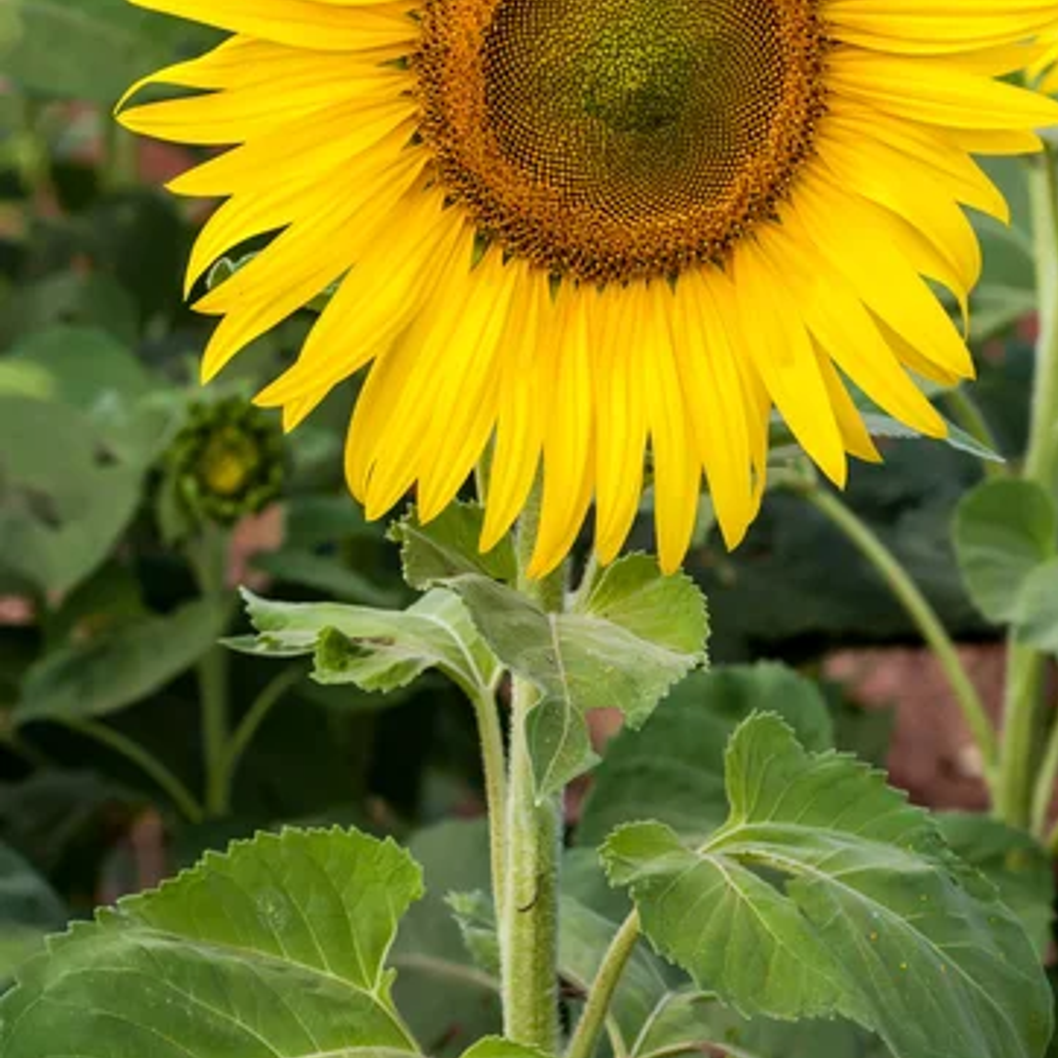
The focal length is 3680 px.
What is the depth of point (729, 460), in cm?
75.8
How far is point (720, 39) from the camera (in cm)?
77.2
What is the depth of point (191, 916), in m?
0.76
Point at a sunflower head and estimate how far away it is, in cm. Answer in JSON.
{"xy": [606, 83], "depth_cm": 76.6}
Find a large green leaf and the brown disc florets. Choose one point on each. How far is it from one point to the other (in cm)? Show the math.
Large green leaf: at (843, 913), depth ≈ 75.2 cm
Brown disc florets: at (621, 74), depth ≈ 76.4 cm
Difference in the image plane ≈ 17.8 cm
Depth difference = 76.4 − 75.2 = 1.2 cm
Total distance = √(difference in the image plane² + depth difference²) = √(17.8² + 1.2²) = 17.8 cm
